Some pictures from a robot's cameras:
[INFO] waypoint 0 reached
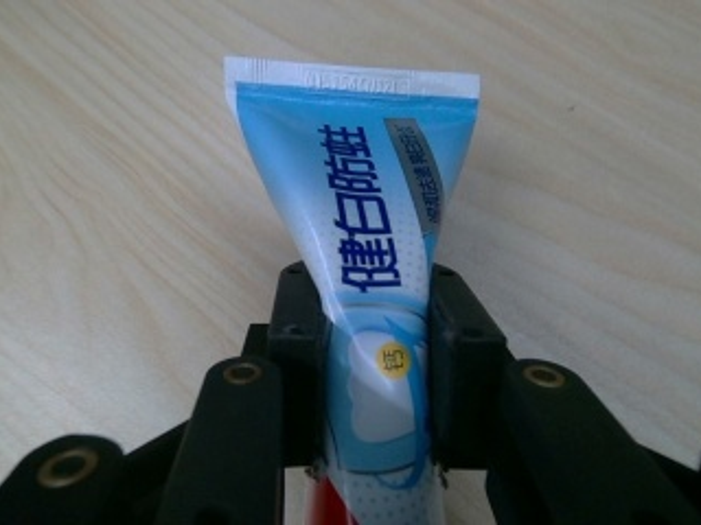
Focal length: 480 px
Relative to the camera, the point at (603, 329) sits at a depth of 13.4 cm.
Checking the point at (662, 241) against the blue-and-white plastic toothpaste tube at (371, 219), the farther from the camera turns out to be the point at (662, 241).
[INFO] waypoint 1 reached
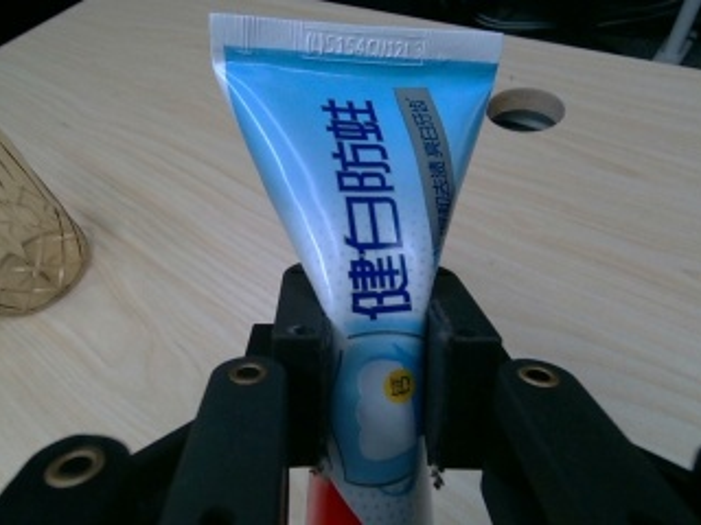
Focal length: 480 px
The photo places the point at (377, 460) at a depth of 8.4 cm.
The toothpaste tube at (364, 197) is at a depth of 8.7 cm.
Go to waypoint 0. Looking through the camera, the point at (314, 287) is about 9.0 cm away.
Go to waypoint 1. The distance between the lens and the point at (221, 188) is 31.3 cm.
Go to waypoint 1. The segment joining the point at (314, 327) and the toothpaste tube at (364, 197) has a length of 2.6 cm.
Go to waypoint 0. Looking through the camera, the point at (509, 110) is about 15.4 cm away.
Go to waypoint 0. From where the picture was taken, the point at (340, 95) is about 9.4 cm away.
